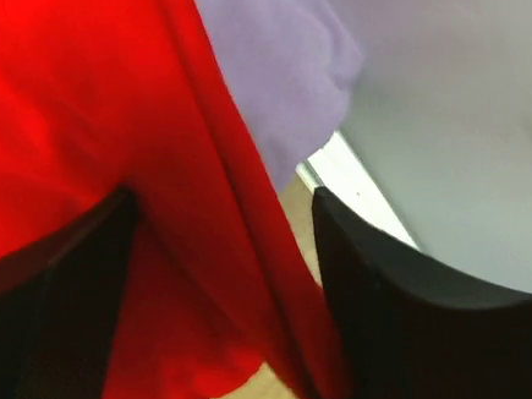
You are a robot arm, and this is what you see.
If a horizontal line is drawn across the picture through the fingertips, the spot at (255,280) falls below it.
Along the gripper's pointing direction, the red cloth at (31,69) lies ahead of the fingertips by 1.0 inches.
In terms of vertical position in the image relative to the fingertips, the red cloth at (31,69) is further up.
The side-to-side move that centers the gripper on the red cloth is 2.2 inches left.
